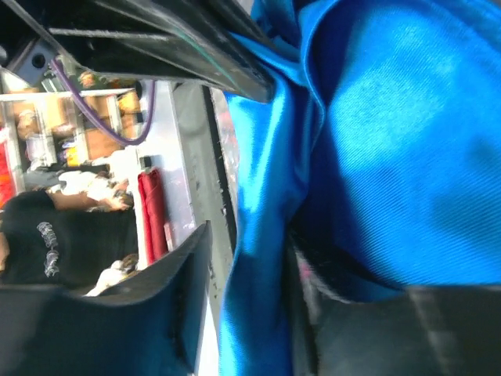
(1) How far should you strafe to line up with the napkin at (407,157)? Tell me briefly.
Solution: 4.4 centimeters right or so.
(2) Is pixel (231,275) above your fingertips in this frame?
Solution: No.
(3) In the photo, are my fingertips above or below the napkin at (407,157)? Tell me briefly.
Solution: In the photo, the fingertips are below the napkin at (407,157).
